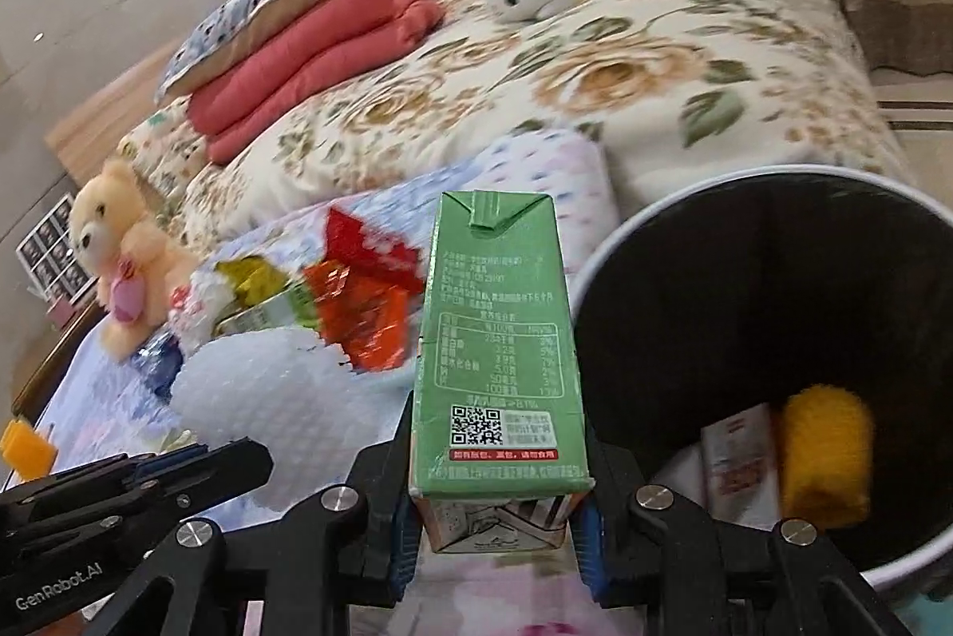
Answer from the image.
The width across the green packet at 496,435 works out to 3.3 cm.
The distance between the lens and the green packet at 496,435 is 8.7 cm.
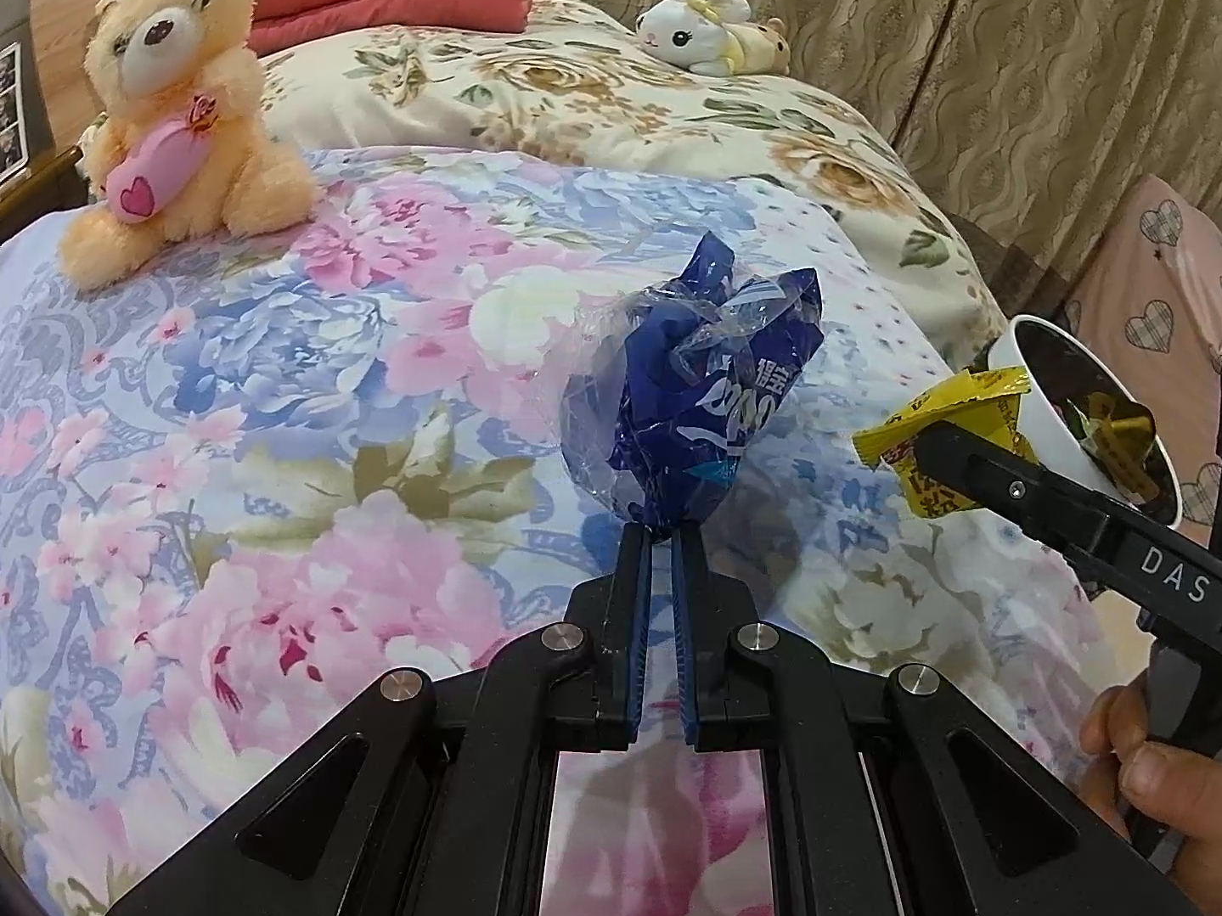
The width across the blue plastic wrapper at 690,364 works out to 4.9 cm.
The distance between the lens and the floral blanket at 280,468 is 15.8 cm.
